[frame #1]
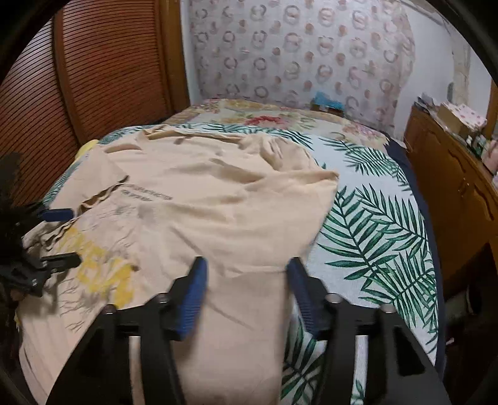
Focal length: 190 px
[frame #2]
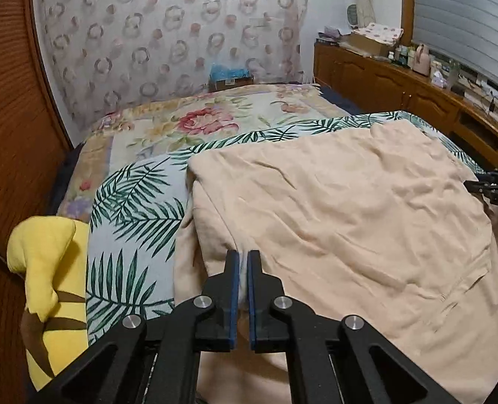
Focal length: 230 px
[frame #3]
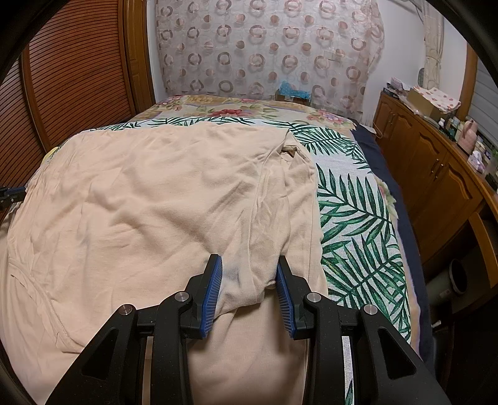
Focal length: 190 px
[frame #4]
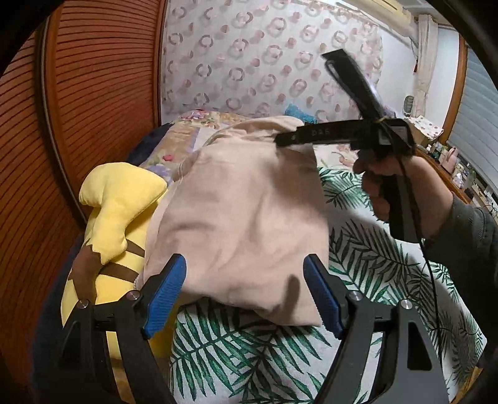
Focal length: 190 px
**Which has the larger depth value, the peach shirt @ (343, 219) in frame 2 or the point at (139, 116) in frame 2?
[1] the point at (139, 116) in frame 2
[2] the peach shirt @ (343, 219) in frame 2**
[1] the point at (139, 116) in frame 2

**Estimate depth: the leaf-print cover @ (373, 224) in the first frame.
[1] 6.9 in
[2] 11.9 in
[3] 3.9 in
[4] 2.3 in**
[1] 6.9 in

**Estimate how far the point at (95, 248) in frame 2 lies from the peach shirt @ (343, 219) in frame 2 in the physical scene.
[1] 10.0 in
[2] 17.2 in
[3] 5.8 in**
[1] 10.0 in

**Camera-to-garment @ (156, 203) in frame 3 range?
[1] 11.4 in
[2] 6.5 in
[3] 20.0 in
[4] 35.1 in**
[2] 6.5 in

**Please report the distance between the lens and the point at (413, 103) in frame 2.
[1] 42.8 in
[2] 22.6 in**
[1] 42.8 in

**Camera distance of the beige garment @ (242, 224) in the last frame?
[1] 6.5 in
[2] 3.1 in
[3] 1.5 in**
[1] 6.5 in

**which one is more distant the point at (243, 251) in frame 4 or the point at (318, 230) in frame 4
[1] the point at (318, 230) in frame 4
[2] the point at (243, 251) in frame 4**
[1] the point at (318, 230) in frame 4

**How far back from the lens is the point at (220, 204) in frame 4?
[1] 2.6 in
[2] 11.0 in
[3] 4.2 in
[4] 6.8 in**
[4] 6.8 in

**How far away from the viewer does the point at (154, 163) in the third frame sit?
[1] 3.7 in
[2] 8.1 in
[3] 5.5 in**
[2] 8.1 in

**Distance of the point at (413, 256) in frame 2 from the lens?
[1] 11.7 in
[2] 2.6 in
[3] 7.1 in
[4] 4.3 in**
[3] 7.1 in

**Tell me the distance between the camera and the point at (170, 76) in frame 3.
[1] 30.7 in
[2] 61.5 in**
[2] 61.5 in

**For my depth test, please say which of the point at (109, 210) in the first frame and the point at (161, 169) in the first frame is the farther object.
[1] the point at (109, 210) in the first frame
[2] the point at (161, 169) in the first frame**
[2] the point at (161, 169) in the first frame

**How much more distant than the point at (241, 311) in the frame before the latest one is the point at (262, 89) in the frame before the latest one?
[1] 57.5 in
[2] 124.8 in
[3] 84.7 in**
[1] 57.5 in

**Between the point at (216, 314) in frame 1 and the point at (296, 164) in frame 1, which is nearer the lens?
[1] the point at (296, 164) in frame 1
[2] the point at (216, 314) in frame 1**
[2] the point at (216, 314) in frame 1

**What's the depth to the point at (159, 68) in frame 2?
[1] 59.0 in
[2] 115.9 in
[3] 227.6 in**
[1] 59.0 in

